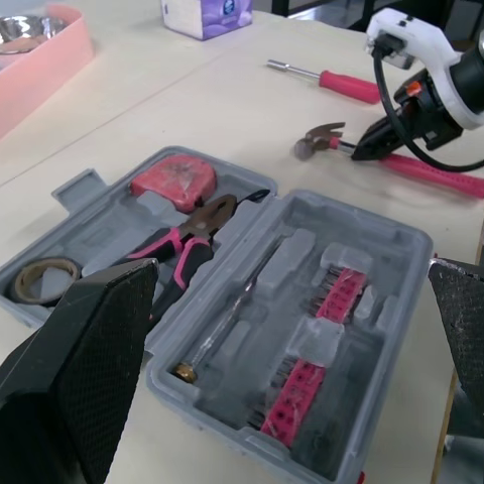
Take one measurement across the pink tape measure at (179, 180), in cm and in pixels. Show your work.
Physical size ≈ 6.0 cm
Edge pixels: (147, 169), (213, 192)
Size in pixels = √((213 − 147)² + (192 − 169)²) = 70 px
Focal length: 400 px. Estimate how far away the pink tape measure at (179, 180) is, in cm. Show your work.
Distance = focal length × physical size / size in pixels = 400 × 6.0 / 70 = 34.3 cm
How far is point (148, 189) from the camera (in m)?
0.33
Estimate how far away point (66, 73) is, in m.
0.49
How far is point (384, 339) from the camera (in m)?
0.24
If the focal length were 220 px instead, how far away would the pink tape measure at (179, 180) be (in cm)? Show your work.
Distance = focal length × physical size / size in pixels = 220 × 6.0 / 70 = 18.9 cm
